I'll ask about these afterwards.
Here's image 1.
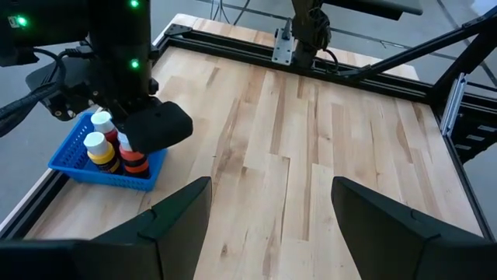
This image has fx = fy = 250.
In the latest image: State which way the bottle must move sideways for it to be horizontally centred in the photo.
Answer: Right.
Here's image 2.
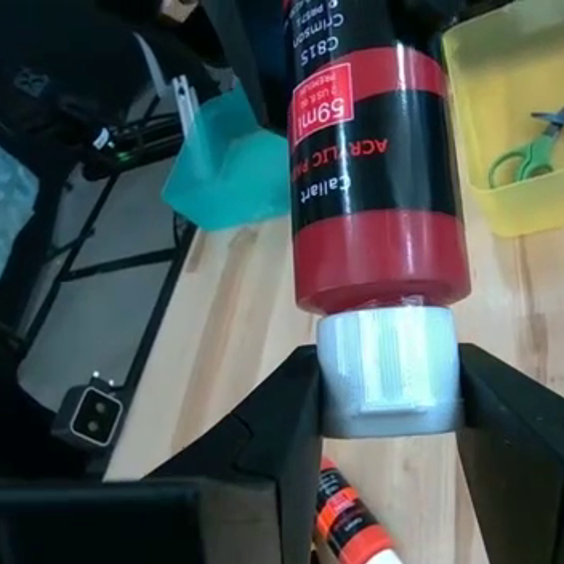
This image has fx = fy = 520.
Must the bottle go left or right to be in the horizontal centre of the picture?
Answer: Left.
